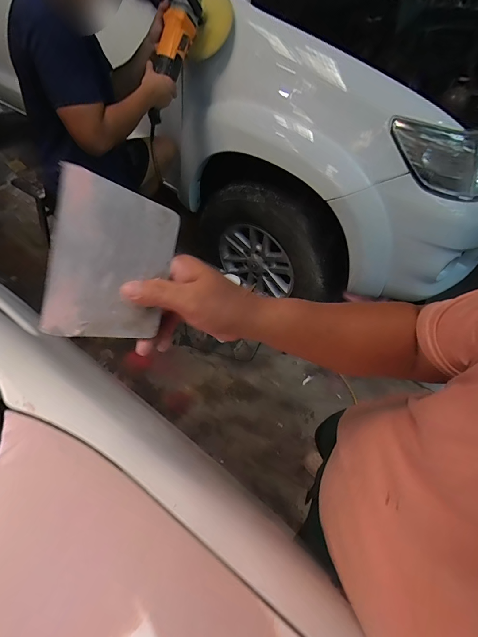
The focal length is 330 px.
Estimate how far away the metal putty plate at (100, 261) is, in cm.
28.9
